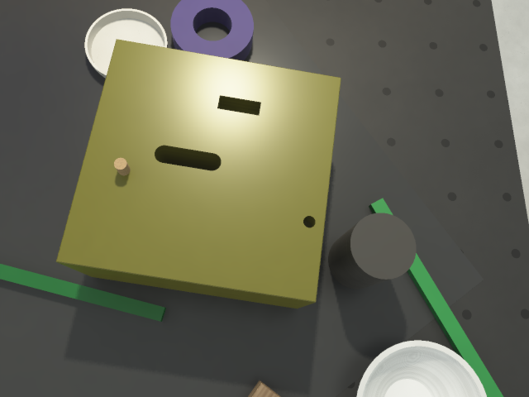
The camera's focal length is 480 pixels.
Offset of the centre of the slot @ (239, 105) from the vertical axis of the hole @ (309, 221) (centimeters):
9 cm
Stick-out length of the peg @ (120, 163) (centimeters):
1 cm
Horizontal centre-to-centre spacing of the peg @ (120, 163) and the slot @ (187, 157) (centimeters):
4 cm
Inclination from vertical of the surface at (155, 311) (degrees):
90 degrees
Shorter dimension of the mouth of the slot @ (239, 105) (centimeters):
1 cm
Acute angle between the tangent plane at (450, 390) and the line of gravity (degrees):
46 degrees
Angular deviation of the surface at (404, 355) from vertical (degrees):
39 degrees
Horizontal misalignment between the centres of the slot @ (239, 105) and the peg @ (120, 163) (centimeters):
8 cm
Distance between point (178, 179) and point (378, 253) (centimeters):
13 cm
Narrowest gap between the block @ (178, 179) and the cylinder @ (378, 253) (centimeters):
2 cm
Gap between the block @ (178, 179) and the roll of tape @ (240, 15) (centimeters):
3 cm
